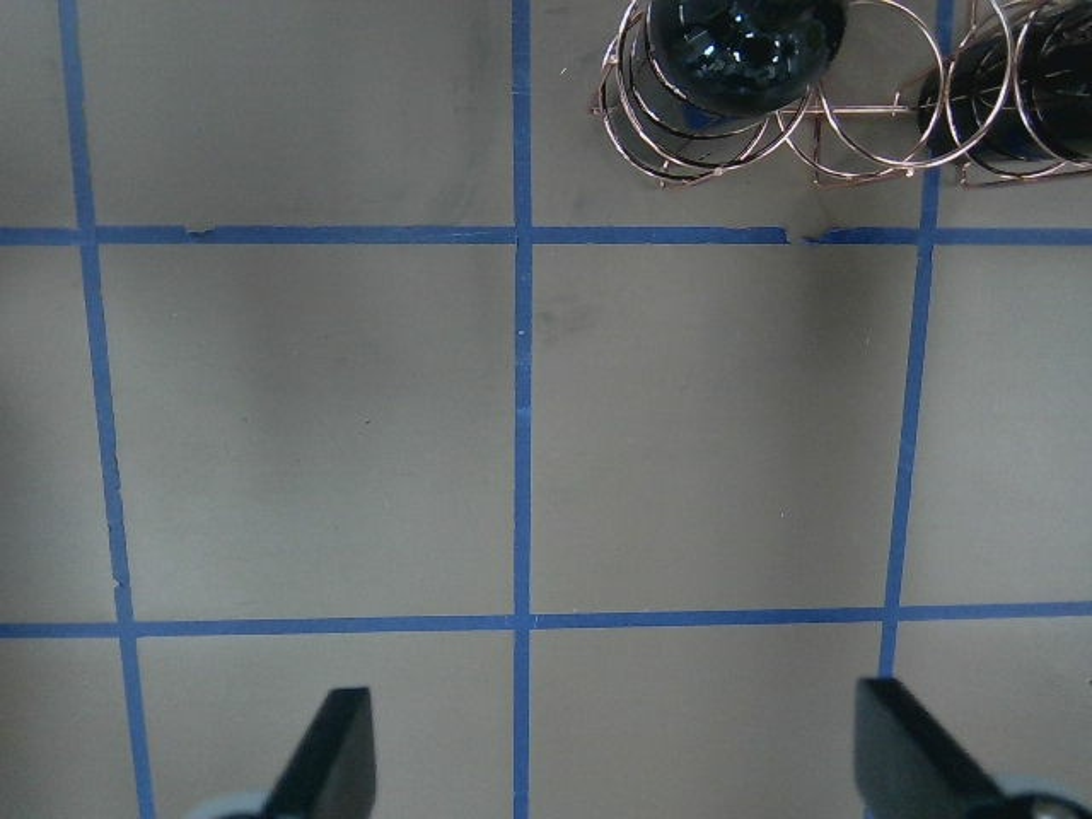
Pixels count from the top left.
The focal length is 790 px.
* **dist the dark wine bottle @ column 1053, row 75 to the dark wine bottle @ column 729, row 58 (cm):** 15
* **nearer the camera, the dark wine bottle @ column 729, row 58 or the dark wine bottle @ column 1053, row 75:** dark wine bottle @ column 729, row 58
